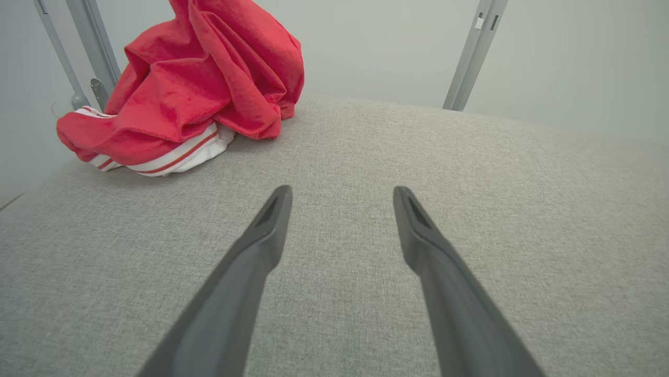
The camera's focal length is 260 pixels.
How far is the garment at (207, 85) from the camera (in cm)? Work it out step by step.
True size ≈ 18.5 cm
Edges: (129, 167), (272, 17)
Size in pixels = √((272 − 129)² + (167 − 17)²) = 207 px
Distance from the camera = focal length × true size ÷ size in pixels = 260 × 18.5 ÷ 207 = 23.2 cm
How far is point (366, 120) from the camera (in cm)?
33.3
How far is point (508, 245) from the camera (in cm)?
19.5
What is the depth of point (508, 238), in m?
0.201
